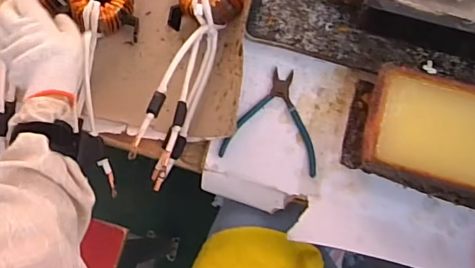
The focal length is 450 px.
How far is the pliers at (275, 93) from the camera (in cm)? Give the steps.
Edges: (275, 67), (313, 178)
Real size across the line of sight ≈ 15.6 cm
Size in the image = sqrt((313 - 275)^2 + (178 - 67)^2) = 117 px
Distance from the camera = focal length * real size / size in the image = 450 * 15.6 / 117 = 60.0 cm
